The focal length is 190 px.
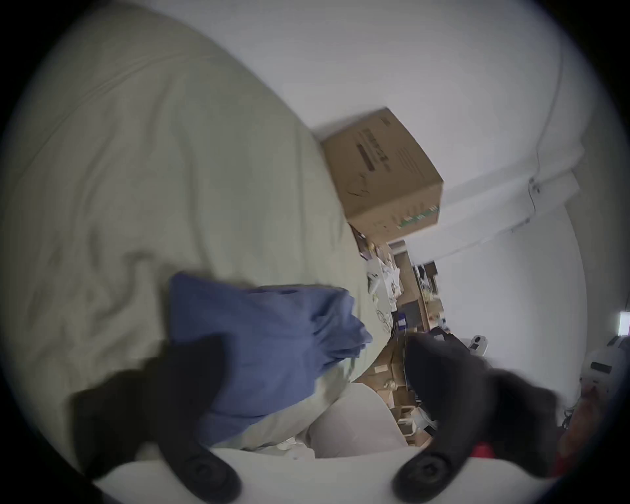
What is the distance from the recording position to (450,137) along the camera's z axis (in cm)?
105.9

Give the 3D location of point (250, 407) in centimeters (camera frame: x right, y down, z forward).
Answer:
(-7.2, 17.2, 15.2)

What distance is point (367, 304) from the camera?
2.282 feet

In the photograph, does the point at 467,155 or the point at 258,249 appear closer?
the point at 258,249

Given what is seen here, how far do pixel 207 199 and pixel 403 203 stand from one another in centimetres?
81.1

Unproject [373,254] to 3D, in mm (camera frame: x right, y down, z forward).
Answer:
(373, 13, 1152)

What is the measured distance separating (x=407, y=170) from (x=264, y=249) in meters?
0.779

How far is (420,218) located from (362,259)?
45.8 centimetres

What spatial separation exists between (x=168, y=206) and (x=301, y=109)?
3.176ft

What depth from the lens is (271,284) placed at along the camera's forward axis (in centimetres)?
27.5

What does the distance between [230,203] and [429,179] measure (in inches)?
31.58

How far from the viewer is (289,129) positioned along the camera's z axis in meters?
0.632

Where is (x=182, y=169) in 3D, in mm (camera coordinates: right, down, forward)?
(-175, -110, 191)

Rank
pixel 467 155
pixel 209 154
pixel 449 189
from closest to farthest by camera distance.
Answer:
pixel 209 154 < pixel 467 155 < pixel 449 189

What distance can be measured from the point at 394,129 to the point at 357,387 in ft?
3.718

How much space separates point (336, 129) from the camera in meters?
0.981

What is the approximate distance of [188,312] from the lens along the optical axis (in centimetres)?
13.5

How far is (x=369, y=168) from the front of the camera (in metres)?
0.850

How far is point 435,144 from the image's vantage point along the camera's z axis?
1.146 m

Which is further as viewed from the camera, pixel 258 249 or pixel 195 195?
pixel 258 249

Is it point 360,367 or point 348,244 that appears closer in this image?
point 360,367

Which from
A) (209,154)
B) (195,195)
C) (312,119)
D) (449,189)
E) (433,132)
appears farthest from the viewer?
(449,189)

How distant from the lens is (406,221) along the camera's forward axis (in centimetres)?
97.2
